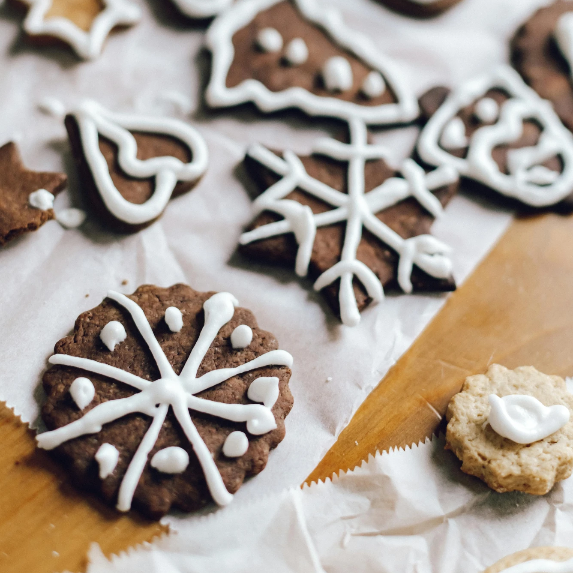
Planning a pinch grasp: is the iced snowflake cookie at 165,398 narrower than the 1 inch finger gap? Reply YES or NO.
NO
how far away is the iced snowflake cookie at 165,398 from the camera in this shot
Roughly is fine. Don't use digits.
Thirteen inches
From where this photo was taken, how far away is the piped icing line at 169,395? Roughly is fine. Don't use digits.
Thirteen inches
What is the distance between the camera and the oat-textured cookie at 505,450? Roughly is fine. Don't use digits.
Thirteen inches
